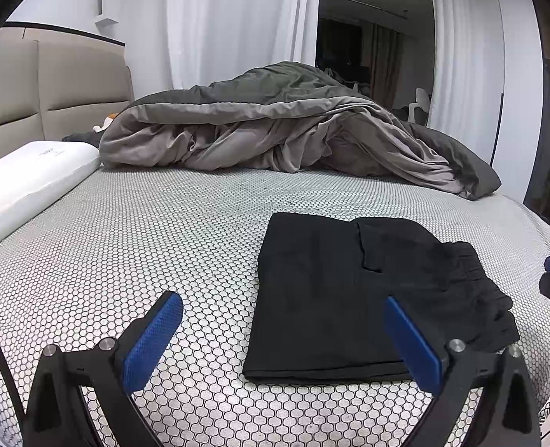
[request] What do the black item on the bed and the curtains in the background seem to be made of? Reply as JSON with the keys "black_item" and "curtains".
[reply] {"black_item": "fabric", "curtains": "fabric"}
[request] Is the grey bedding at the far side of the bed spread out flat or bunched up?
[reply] It is bunched up in a crumpled heap.
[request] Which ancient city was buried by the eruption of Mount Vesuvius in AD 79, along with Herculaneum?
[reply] Pompeii was buried along with Herculaneum when Mount Vesuvius erupted in AD 79.
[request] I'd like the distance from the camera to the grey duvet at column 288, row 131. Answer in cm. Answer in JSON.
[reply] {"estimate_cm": 63.6}
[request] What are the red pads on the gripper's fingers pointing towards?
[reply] The pads on the gripper's fingers are blue, not red, and they point towards the black cloth item on the bed.
